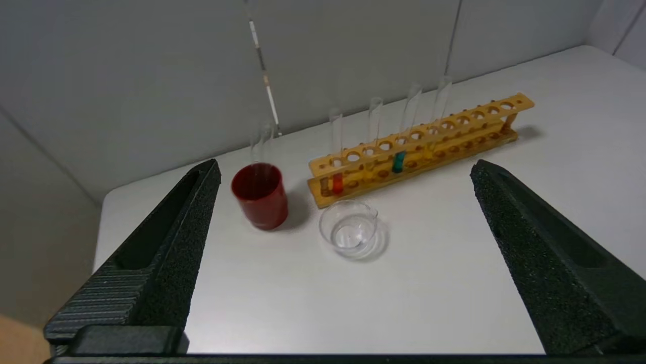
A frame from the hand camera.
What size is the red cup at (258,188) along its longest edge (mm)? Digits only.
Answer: 111
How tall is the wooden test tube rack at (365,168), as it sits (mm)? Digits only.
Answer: 86
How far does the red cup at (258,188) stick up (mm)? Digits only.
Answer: 83
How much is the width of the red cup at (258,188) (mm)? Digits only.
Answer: 71
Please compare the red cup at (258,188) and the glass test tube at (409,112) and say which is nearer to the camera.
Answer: red cup
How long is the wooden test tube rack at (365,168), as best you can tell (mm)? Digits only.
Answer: 392
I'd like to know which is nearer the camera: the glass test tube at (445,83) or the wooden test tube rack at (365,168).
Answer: wooden test tube rack
